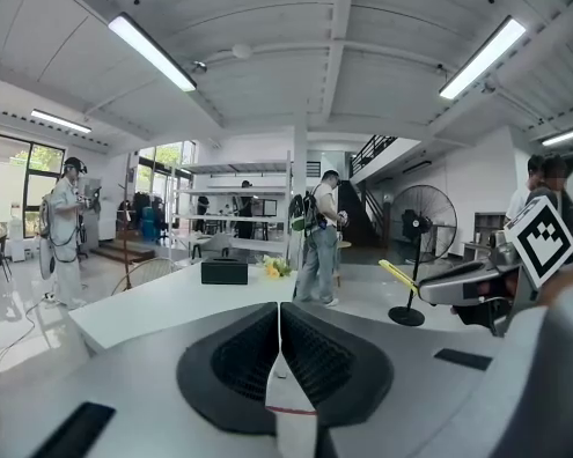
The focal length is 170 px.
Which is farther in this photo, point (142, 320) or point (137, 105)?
point (137, 105)

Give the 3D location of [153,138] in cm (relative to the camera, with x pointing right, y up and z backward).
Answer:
(-300.5, 203.0, -305.1)

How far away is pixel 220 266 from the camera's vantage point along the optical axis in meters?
0.694

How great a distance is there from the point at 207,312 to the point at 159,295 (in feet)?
0.729

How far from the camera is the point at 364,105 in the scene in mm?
2292

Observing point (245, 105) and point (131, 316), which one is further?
point (245, 105)

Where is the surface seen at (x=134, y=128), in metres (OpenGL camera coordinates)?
(-3.118, 2.032, -2.554)

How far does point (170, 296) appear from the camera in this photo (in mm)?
538

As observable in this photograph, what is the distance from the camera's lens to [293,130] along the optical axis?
9.124 feet

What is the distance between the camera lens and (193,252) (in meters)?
2.176

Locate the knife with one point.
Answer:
(399, 275)

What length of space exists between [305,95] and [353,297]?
3.073m

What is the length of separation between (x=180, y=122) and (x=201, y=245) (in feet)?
8.248

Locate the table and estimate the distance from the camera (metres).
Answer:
(142, 310), 0.416 metres

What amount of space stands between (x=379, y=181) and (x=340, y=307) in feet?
15.752

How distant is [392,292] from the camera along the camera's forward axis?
2538 millimetres

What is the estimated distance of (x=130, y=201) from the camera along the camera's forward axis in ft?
13.425

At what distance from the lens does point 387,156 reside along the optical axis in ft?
13.428

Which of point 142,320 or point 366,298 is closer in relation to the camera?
point 142,320
